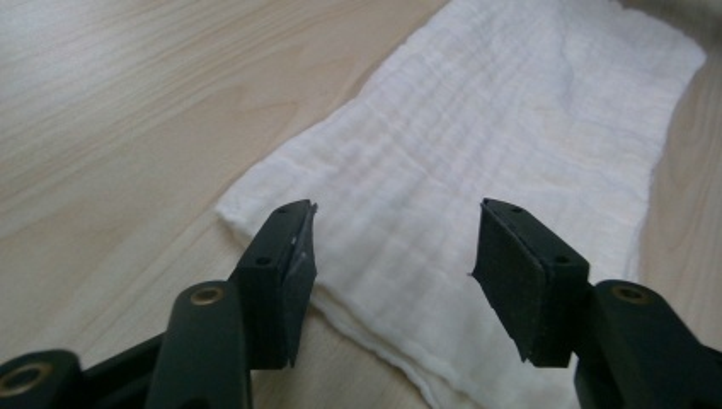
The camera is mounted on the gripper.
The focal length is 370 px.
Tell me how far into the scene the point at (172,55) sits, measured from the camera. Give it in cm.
15.5 cm

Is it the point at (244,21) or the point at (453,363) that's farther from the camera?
the point at (244,21)

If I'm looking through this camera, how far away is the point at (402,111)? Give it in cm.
15.3 cm

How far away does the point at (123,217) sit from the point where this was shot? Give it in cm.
11.8 cm

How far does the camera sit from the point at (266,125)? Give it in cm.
14.8 cm

